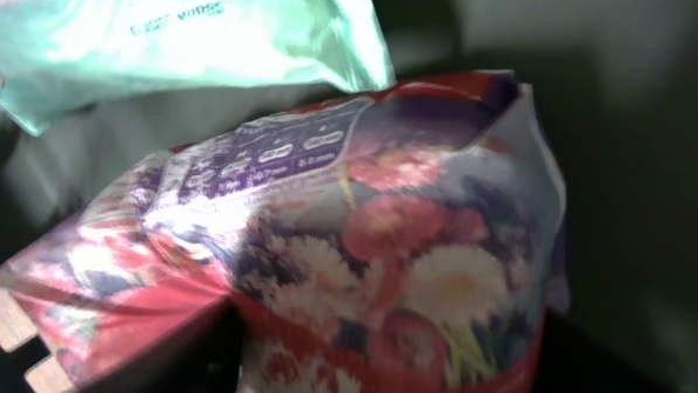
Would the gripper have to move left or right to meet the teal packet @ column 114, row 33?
left
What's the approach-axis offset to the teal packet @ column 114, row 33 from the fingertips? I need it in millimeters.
about 13 mm
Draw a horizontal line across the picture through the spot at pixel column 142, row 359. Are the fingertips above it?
yes
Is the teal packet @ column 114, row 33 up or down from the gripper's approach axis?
up
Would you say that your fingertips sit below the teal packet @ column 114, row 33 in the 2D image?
yes
